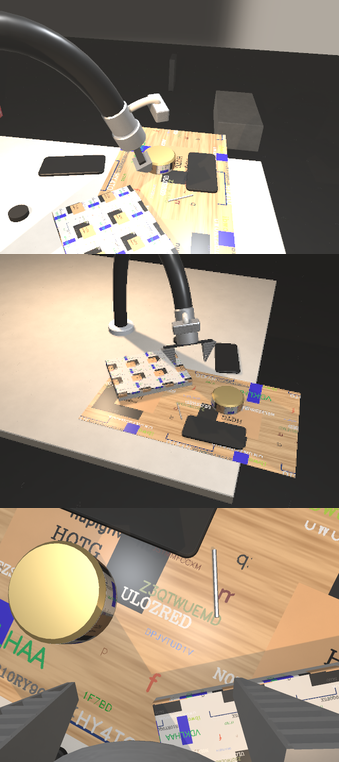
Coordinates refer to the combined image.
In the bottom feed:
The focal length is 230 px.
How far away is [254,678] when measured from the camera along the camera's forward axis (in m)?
0.200

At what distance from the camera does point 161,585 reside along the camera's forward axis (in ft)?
0.698

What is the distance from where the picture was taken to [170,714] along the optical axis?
7.33 inches

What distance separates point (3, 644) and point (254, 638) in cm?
23.7

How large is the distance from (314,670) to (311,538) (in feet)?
0.368

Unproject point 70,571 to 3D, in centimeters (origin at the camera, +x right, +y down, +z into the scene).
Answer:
(-7.9, -5.1, 18.5)

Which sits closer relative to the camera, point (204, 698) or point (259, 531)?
point (204, 698)

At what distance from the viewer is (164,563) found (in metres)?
0.213

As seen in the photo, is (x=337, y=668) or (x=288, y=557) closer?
(x=337, y=668)

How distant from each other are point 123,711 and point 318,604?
0.633ft

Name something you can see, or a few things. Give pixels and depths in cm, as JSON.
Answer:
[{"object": "can", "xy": [62, 594], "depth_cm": 18.6}]

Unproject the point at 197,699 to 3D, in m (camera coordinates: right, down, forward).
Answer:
(0.022, 0.051, 0.184)

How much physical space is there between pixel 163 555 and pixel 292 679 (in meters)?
0.149

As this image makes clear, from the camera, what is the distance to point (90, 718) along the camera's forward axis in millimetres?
216

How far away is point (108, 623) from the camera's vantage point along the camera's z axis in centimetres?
21.0

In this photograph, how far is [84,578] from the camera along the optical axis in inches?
7.24

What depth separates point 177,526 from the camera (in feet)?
0.671
